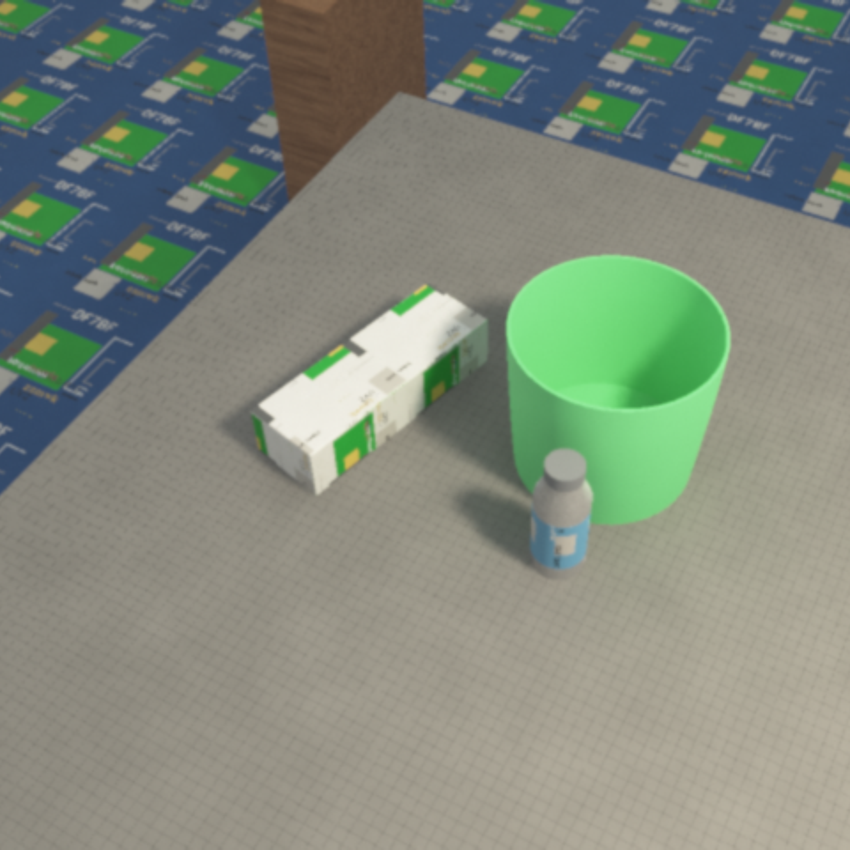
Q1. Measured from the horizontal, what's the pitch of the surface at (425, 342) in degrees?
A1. 0

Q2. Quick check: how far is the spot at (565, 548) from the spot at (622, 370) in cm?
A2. 20.9

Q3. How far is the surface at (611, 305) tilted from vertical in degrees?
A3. 3

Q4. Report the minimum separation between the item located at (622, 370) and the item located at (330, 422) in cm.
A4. 6.6

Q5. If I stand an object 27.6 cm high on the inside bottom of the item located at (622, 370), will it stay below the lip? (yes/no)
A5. no

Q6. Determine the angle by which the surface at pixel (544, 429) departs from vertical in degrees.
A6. 3

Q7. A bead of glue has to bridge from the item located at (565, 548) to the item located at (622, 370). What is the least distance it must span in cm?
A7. 1.2

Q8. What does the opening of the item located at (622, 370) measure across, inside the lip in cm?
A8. 16.3

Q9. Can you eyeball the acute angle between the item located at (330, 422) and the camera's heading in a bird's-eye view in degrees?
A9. 46

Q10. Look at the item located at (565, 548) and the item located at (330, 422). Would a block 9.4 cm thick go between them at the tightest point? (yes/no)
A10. yes

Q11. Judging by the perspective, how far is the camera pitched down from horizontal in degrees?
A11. 49

